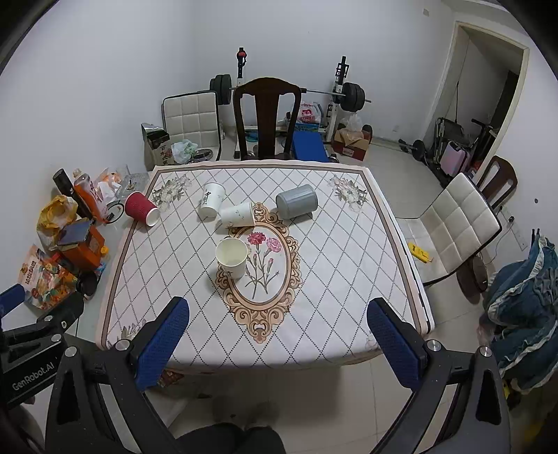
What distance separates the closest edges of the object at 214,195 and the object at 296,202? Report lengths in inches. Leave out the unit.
6.3
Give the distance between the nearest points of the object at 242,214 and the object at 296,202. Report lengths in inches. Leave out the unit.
3.1
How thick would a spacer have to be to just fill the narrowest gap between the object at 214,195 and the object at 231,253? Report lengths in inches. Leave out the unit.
6.0
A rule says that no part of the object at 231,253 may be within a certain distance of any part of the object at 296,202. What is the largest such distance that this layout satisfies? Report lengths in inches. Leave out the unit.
6.7
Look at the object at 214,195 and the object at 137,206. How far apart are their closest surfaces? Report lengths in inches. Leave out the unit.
5.5
